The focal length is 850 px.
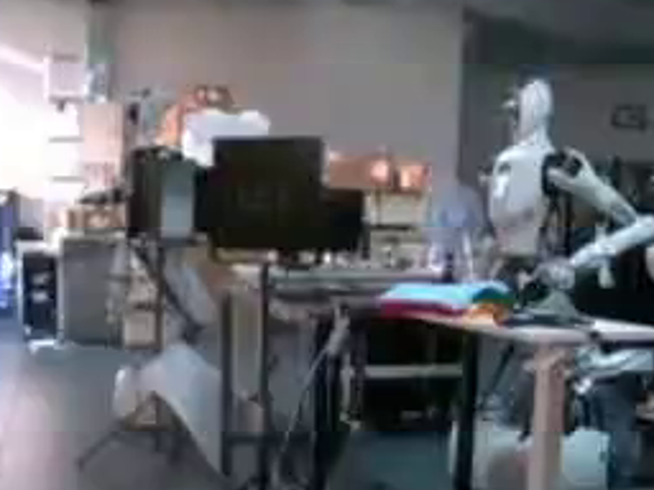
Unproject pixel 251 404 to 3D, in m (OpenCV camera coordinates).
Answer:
(-0.337, 0.707, 3.667)

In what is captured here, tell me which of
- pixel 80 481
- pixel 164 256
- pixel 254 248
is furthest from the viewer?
pixel 164 256

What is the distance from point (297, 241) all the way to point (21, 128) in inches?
181.47

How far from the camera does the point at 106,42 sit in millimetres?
6543

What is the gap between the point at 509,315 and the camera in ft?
6.40

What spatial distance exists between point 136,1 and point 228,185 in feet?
14.96

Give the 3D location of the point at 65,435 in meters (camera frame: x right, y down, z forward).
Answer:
(-1.217, 0.882, 3.752)

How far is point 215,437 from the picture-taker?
3533mm

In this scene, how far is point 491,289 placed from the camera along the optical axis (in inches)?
83.15

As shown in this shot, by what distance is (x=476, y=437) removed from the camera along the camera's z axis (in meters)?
3.05

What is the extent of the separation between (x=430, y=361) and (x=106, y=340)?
273.5cm

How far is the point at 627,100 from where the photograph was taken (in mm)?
6939

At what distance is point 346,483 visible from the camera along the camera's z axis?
123.58 inches

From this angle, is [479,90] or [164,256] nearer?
[164,256]

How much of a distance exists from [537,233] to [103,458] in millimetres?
1956

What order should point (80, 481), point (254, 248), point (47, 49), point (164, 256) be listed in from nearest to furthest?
point (254, 248), point (80, 481), point (164, 256), point (47, 49)

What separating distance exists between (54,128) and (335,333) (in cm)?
469.4

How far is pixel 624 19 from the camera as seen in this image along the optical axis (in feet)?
22.80

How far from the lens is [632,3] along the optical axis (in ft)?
22.82

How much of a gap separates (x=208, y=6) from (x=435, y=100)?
6.393 feet

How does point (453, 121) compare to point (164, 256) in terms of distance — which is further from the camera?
point (453, 121)

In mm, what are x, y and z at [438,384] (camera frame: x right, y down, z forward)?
(555, 713, 4307)

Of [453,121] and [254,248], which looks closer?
[254,248]
